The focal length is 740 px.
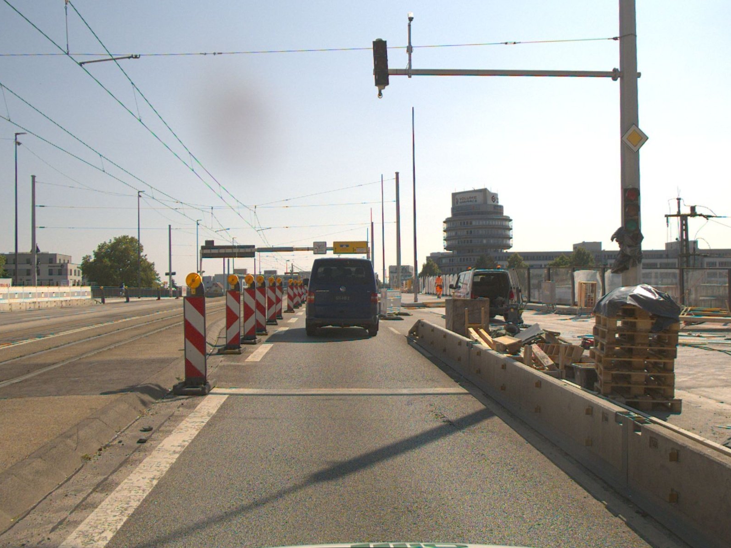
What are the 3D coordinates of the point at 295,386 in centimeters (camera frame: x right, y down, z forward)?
(-97, 149, 1027)

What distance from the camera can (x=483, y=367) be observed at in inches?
413

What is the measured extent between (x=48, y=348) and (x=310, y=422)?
910cm

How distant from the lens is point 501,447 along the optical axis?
668 centimetres

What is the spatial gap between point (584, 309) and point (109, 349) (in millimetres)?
23238

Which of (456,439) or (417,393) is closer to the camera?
(456,439)

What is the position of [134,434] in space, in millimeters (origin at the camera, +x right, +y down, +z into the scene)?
(-2210, 1466, 7087)

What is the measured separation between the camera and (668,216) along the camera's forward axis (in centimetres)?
4456

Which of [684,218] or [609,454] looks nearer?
[609,454]

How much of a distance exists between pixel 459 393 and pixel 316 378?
2440 millimetres

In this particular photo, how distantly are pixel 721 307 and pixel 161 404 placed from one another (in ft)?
87.0

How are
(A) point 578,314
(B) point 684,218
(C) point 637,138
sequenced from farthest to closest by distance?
(B) point 684,218 > (A) point 578,314 > (C) point 637,138

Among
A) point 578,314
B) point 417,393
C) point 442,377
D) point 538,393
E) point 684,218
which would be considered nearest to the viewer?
point 538,393

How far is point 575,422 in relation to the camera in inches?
260

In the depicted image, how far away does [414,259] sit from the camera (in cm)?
4784

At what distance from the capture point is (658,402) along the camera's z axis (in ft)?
29.1

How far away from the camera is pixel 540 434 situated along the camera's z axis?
7148mm

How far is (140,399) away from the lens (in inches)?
344

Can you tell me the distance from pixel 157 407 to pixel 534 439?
15.2 feet

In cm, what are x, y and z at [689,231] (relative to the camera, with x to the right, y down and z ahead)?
(1958, -245, 4447)

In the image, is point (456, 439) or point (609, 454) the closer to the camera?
point (609, 454)

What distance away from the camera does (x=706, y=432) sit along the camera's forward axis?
23.9 ft

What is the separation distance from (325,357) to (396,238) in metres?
45.6
